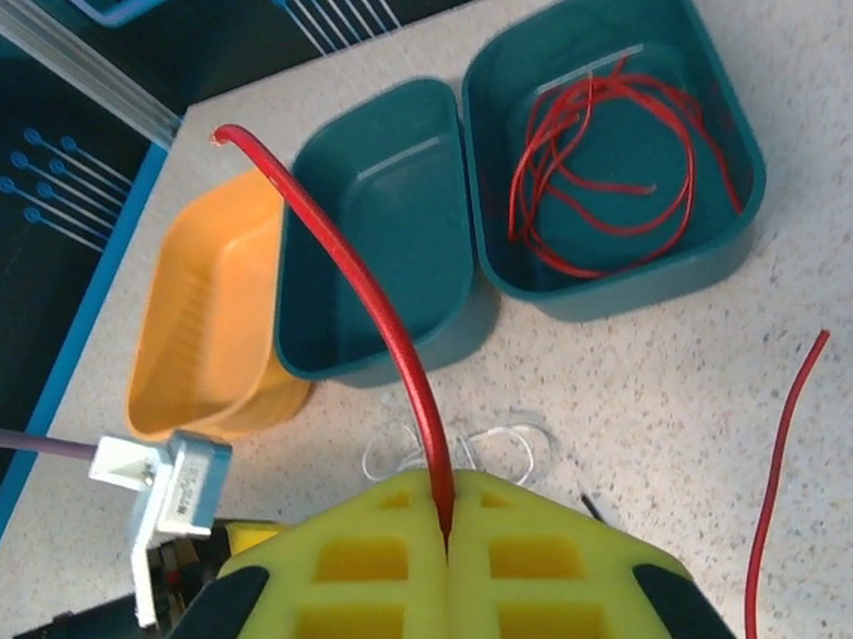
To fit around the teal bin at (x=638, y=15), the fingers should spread 16.2 centimetres.
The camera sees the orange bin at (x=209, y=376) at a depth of 53.9 centimetres.
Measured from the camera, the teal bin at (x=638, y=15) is 42.6 centimetres away.
